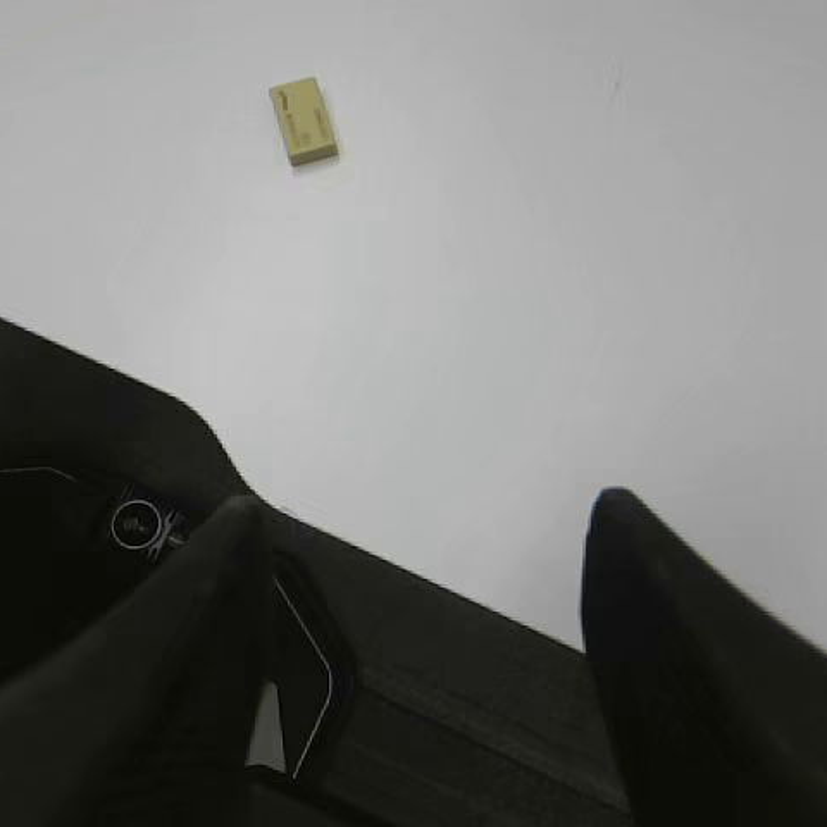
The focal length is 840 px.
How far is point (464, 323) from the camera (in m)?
0.361
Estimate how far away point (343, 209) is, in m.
0.368
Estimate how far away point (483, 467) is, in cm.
35.2
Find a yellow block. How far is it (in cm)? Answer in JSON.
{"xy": [302, 121], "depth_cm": 36.1}
